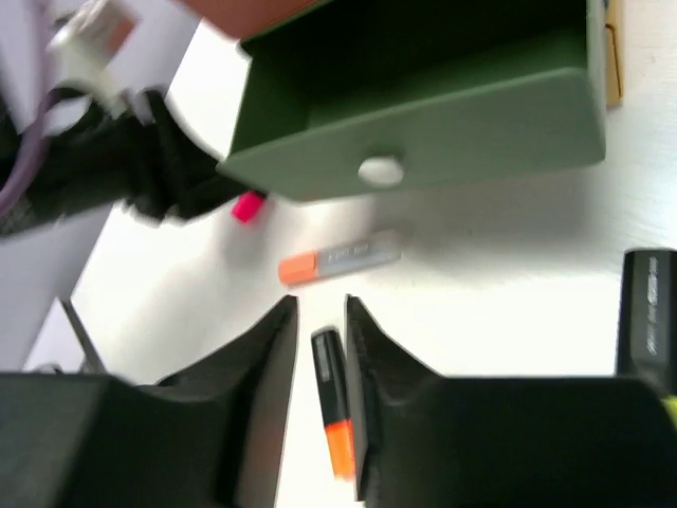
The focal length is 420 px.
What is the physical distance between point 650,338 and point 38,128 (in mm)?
362

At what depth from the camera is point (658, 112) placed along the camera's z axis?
0.235 metres

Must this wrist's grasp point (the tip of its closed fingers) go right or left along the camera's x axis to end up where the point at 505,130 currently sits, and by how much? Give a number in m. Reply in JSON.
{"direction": "right", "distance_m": 0.071}

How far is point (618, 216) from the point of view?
23.4cm

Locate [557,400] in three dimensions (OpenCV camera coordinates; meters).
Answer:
(0.018, 0.011, 0.033)

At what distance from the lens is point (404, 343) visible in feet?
0.967

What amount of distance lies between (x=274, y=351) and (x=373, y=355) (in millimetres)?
27

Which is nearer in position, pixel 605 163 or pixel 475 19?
pixel 475 19

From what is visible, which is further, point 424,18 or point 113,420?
point 424,18

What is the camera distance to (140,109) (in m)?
0.293

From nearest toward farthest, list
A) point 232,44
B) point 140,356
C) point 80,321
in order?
point 140,356, point 232,44, point 80,321

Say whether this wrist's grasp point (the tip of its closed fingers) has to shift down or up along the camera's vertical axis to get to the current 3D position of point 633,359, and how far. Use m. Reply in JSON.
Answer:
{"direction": "down", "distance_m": 0.032}

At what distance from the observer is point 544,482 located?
30 millimetres

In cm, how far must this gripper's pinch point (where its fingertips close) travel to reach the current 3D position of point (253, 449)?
7.2

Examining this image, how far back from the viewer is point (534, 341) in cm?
24.3

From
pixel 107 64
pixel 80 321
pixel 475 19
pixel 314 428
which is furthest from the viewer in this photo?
pixel 80 321

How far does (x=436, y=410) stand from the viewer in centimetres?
3.8

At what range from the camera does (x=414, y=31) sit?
23.7cm

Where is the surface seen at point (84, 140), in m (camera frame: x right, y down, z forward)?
(-0.178, -0.084, 0.287)

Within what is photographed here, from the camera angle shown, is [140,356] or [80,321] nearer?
[140,356]

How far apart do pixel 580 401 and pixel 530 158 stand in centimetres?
16.6

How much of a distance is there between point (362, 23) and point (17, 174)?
8.89 inches

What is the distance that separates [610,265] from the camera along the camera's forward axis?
230 mm

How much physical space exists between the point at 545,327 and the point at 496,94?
0.507 feet

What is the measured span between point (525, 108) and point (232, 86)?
47.7 centimetres

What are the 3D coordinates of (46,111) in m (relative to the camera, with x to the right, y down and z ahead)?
(-0.185, -0.094, 0.258)

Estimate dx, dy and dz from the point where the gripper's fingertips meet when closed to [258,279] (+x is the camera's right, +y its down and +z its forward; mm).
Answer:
(-72, 3, 257)
